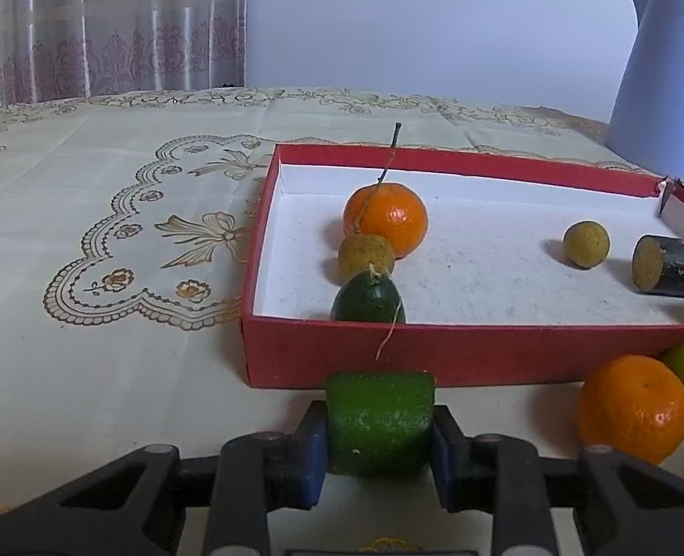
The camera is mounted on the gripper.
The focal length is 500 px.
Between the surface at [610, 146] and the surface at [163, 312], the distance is 54.8 centimetres.
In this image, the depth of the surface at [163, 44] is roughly 105.9 centimetres.
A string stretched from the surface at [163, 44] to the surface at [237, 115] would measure 75.8 centimetres.
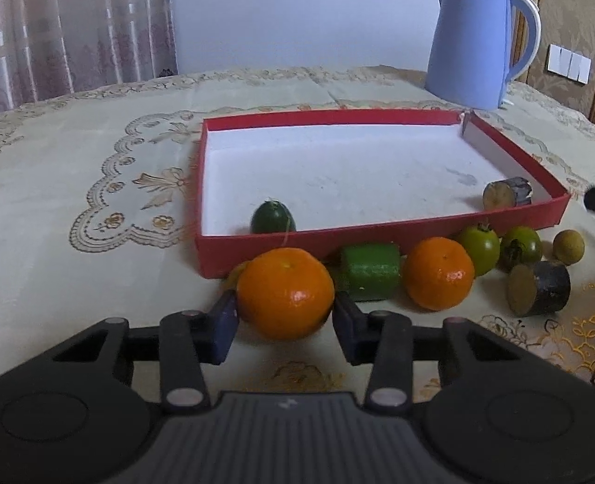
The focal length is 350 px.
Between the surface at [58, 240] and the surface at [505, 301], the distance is 32.7 centimetres.
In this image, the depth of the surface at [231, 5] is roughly 100.9 centimetres.
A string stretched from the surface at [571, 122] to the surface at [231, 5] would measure 111.8 centimetres.
